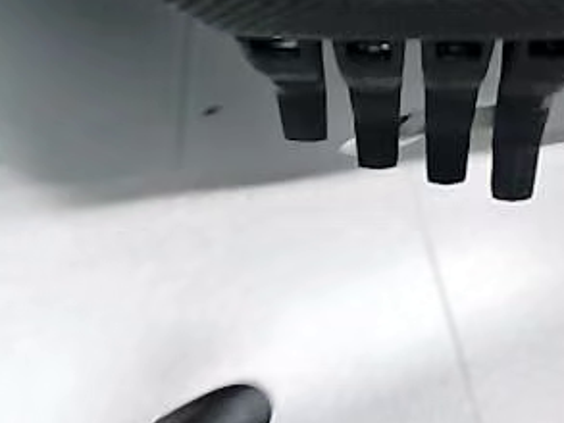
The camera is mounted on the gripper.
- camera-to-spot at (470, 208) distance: 66.0 centimetres.
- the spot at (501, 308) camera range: 63.2 centimetres.
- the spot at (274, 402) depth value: 56.1 centimetres.
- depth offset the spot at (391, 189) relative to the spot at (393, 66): 51.4 centimetres.
